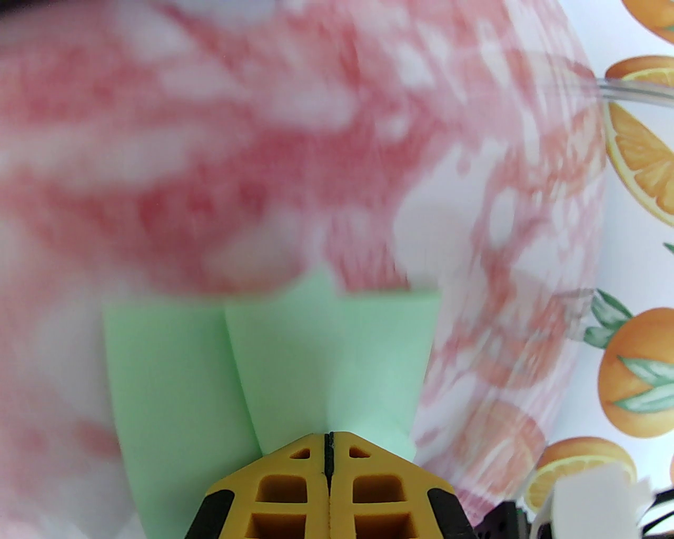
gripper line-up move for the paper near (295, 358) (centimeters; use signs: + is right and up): -0.2, 2.6
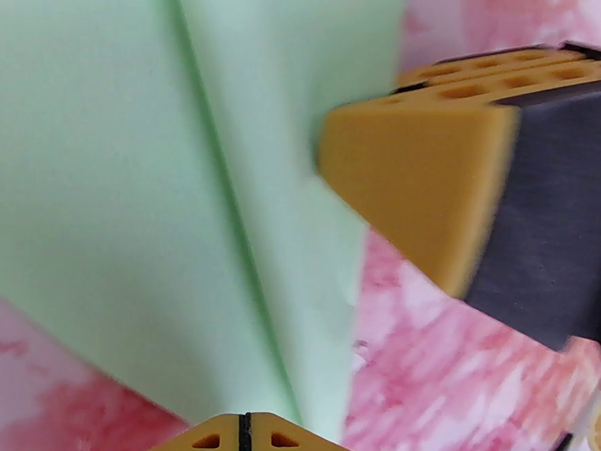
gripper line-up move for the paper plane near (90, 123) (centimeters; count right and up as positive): -2.0, 6.0
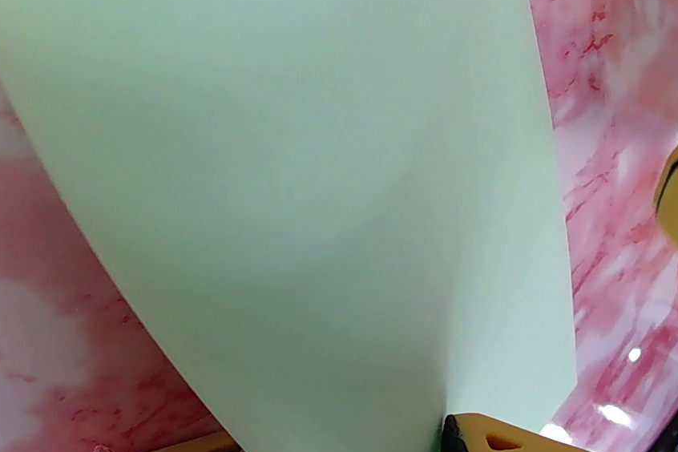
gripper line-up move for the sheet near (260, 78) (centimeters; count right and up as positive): -0.6, 6.3
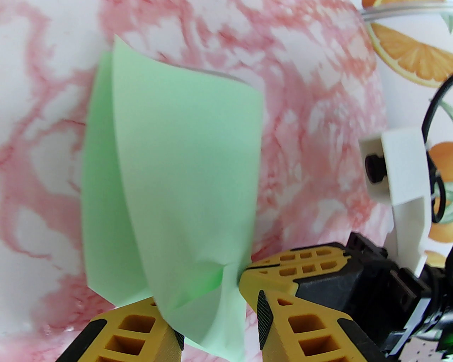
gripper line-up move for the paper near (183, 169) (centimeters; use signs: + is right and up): -1.0, 3.6
